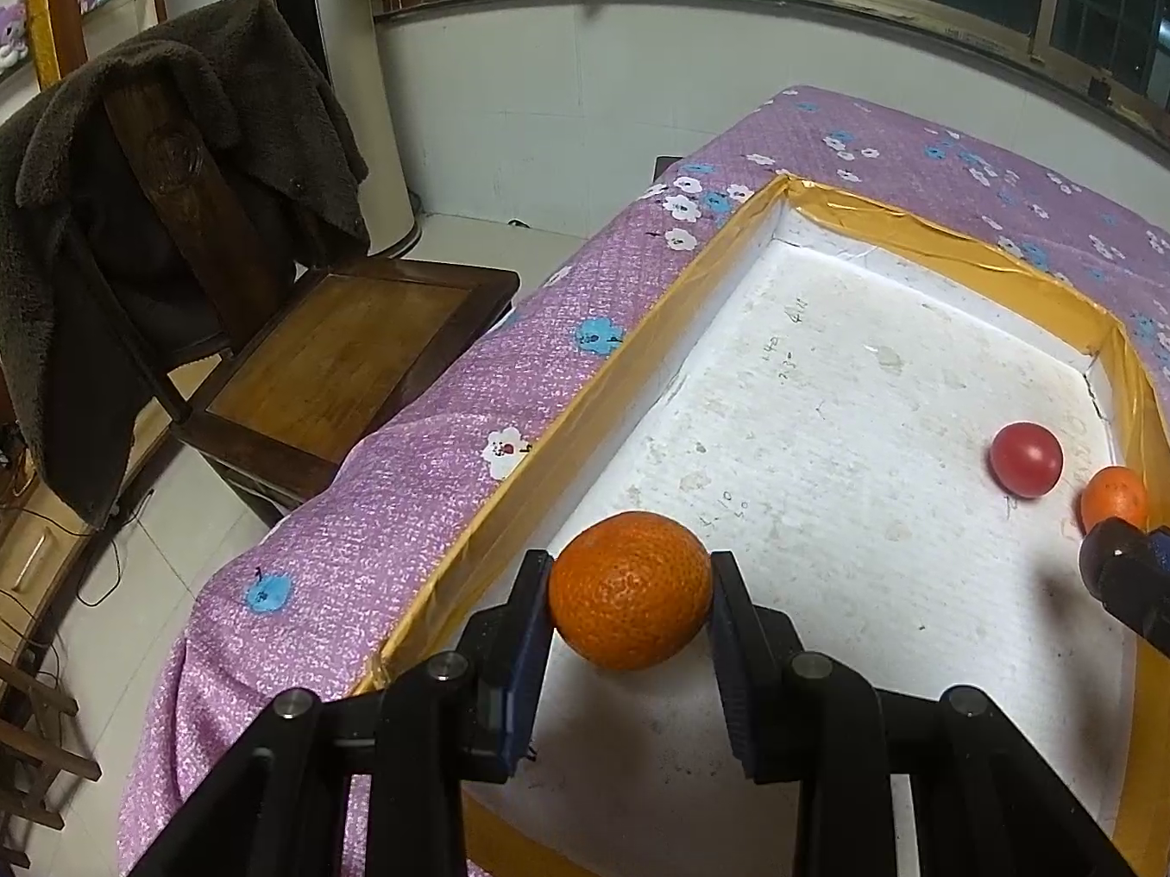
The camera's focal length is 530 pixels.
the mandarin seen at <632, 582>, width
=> I'd estimate 33 millimeters.
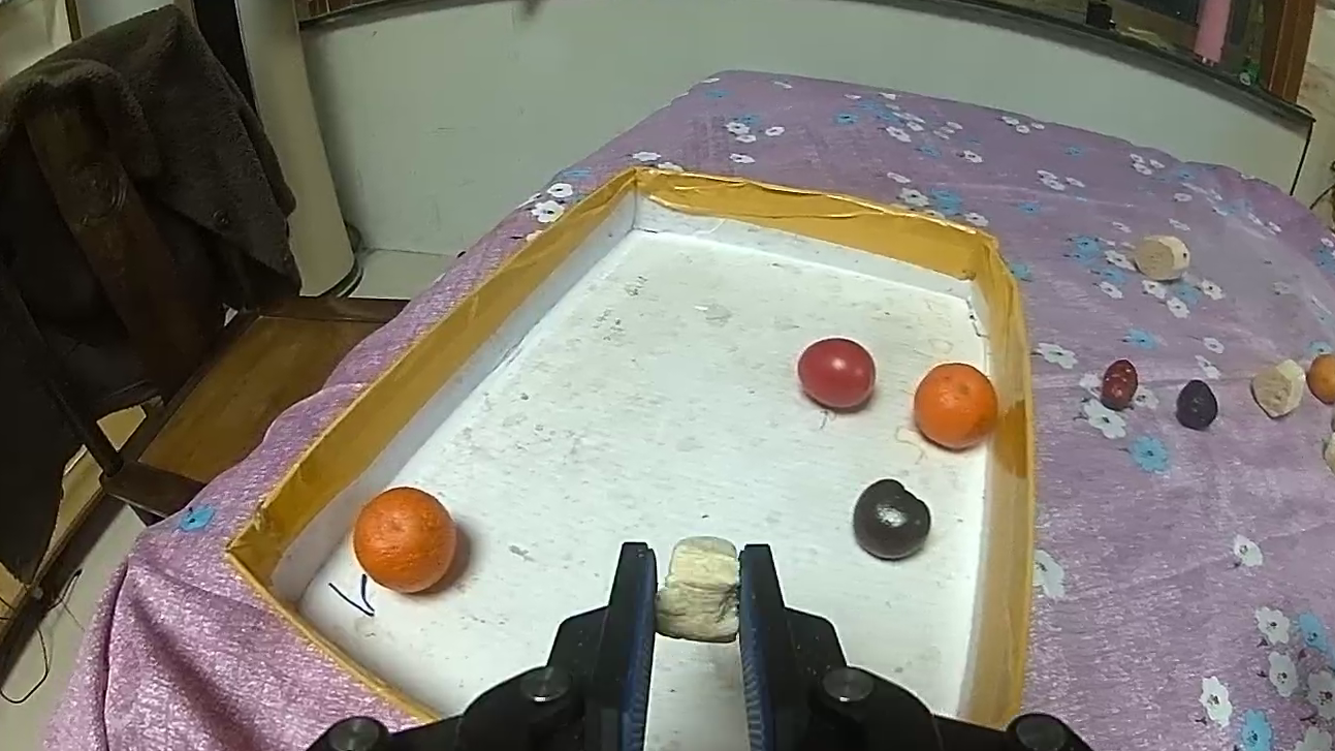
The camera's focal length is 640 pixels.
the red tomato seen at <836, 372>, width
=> I'd estimate 31 millimeters.
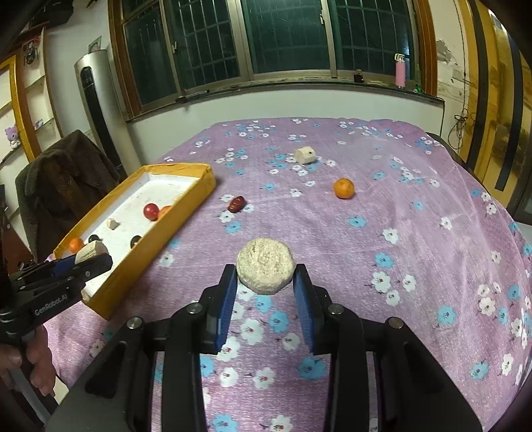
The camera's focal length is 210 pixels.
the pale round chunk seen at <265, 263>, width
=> I'd estimate 34 millimeters.
